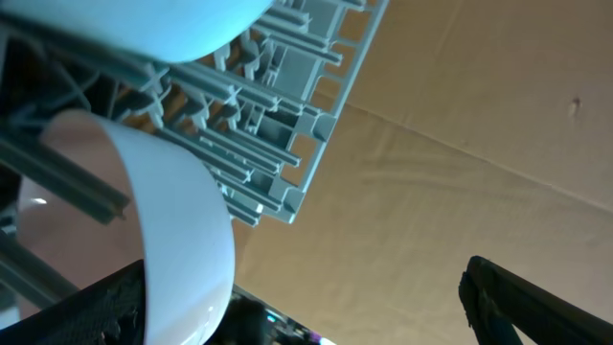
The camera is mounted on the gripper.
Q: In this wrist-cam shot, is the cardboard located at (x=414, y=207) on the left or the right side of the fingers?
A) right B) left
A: A
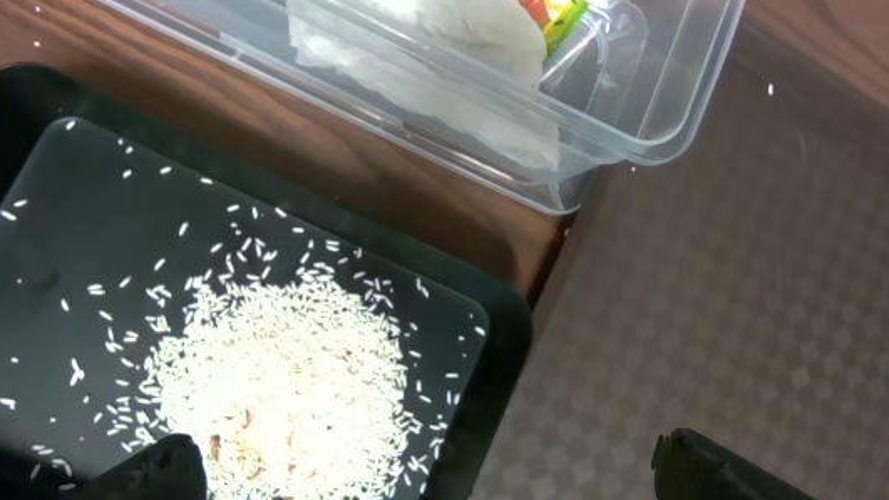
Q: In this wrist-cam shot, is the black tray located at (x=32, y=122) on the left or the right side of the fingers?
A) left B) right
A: A
